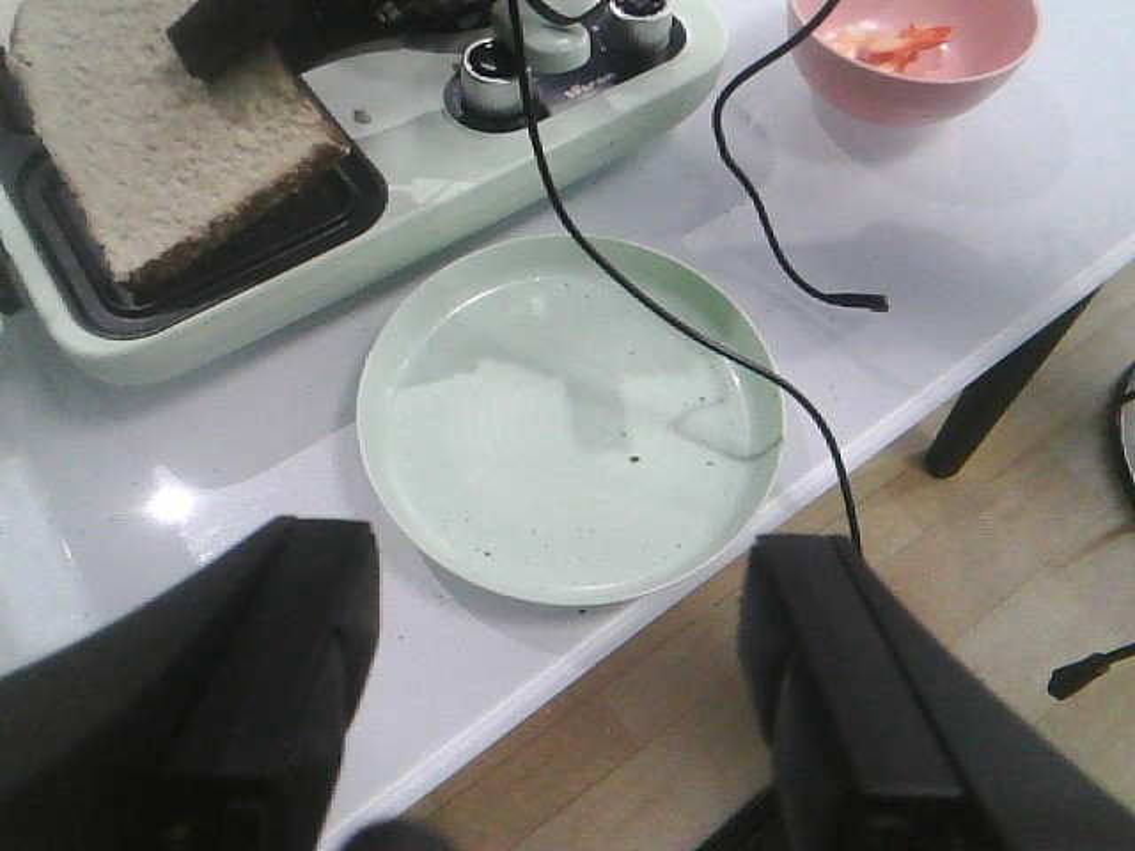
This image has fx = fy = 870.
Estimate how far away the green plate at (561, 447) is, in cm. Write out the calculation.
True span ≈ 17.8 cm
Edges: (391, 321), (718, 555)
Apparent span = √((718 − 391)² + (555 − 321)²) = 402 px
Distance from the camera = focal length × true span / apparent span = 870 × 17.8 / 402 = 38.5 cm
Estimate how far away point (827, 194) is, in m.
0.47
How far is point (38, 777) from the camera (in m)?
0.06
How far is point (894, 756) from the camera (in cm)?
7.4
